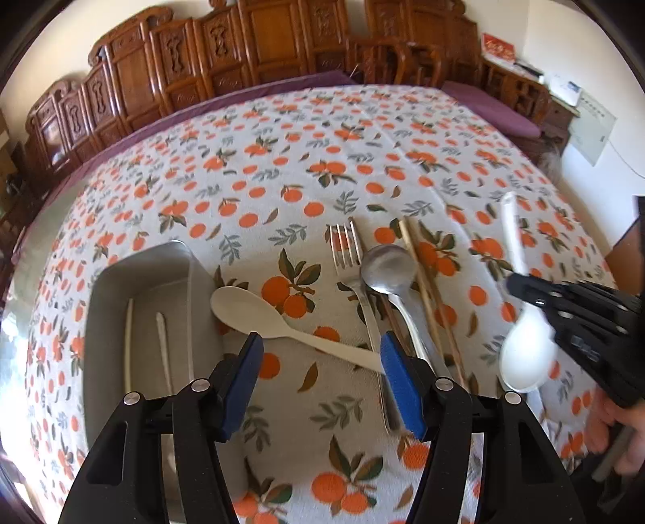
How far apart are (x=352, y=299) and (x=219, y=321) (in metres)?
0.112

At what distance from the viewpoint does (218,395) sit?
0.072 meters

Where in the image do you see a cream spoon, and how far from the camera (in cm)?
(250, 308), 19.0 cm

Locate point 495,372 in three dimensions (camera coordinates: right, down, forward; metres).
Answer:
(0.142, 0.081, 0.156)

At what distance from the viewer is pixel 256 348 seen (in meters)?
0.108

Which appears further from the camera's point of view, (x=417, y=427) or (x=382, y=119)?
(x=382, y=119)

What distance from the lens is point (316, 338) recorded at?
0.588 feet

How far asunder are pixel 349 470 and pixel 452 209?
0.270 m

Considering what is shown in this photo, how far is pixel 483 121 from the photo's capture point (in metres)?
0.393

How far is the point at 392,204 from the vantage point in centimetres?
25.2

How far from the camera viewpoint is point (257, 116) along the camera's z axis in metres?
0.402

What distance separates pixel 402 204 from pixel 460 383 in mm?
188

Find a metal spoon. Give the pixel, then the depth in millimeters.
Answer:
(389,270), 191 millimeters

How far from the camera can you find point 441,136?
1.102 ft

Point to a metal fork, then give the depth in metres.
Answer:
(355,274), 0.209 metres

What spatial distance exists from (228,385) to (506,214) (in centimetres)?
23.3

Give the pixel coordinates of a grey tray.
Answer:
[100,314]

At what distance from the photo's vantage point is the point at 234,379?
0.081 m

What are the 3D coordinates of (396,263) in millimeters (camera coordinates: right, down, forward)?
(59, -8, 192)

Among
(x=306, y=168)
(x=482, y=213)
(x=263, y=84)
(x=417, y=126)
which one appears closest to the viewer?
(x=482, y=213)

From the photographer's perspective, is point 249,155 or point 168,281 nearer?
point 168,281
